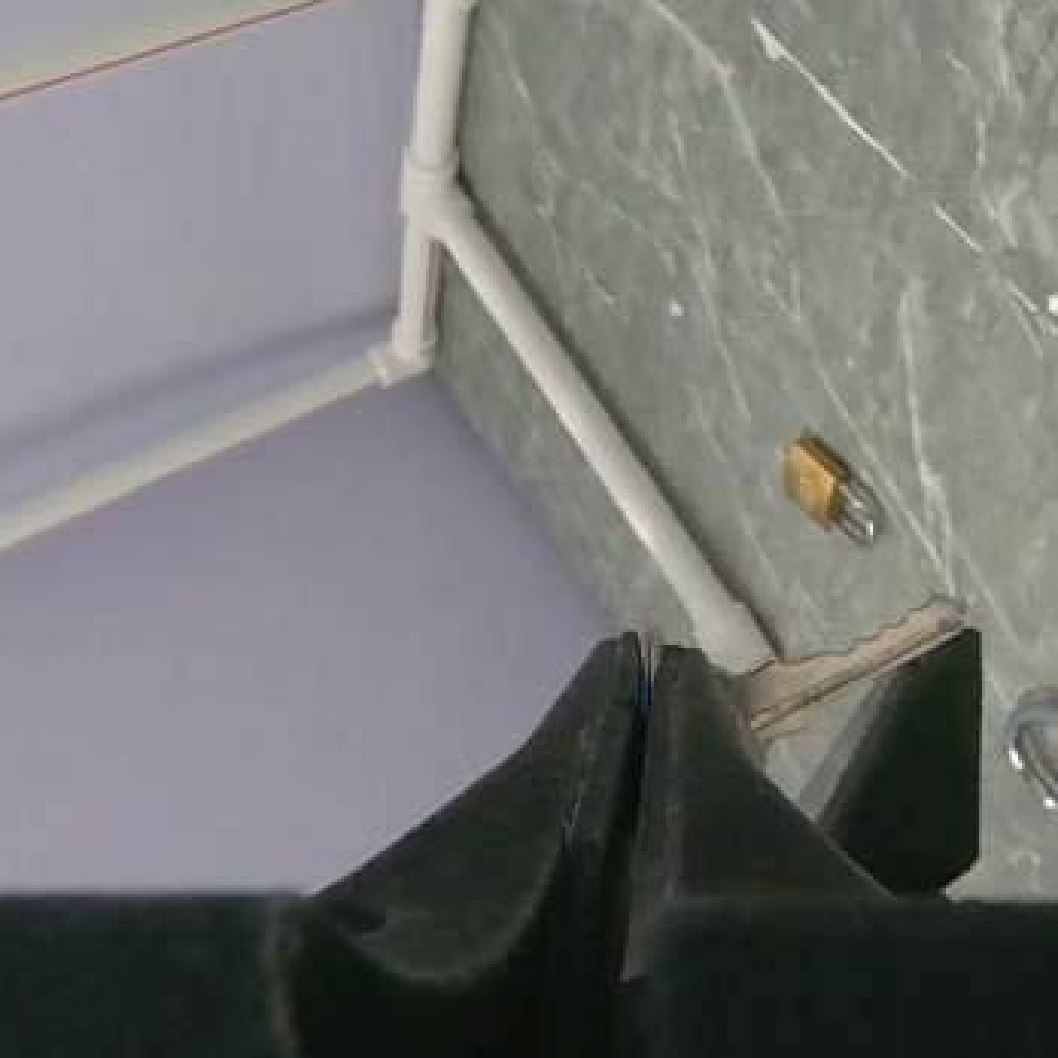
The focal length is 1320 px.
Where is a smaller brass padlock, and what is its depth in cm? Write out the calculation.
Position in the image: (825, 487)
Endpoints: (788, 449), (874, 535)
Size in the image = sqrt((874 - 788)^2 + (535 - 449)^2) = 122 px
Real size: about 5.7 cm
Depth = focal length * real size / size in the image = 1320 * 5.7 / 122 = 61.7 cm
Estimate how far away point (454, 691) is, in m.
0.907
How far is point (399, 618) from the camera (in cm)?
92.7
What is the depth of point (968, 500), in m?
0.545
